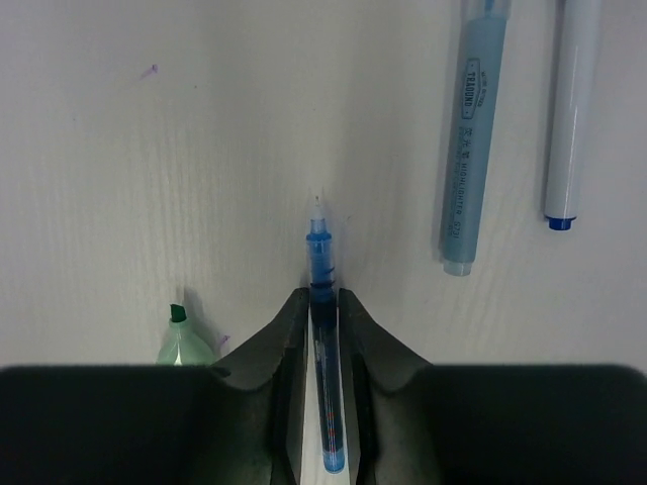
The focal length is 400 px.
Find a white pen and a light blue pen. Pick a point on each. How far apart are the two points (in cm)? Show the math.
White pen: at (580, 30), depth: about 11.6 cm
Light blue pen: at (483, 32), depth: about 11.6 cm
Gap in the image plane: about 2.9 cm
Depth gap = 11.6 - 11.6 = 0.0 cm
Distance = sqrt(gap in the image plane^2 + depth gap^2) = sqrt(2.9^2 + 0.0^2) = 2.9 cm
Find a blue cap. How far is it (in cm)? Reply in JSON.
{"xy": [558, 224], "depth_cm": 13.7}
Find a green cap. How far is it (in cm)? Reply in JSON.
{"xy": [178, 315], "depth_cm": 14.4}
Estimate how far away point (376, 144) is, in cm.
13.2
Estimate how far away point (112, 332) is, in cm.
15.4
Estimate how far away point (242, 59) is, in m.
0.122
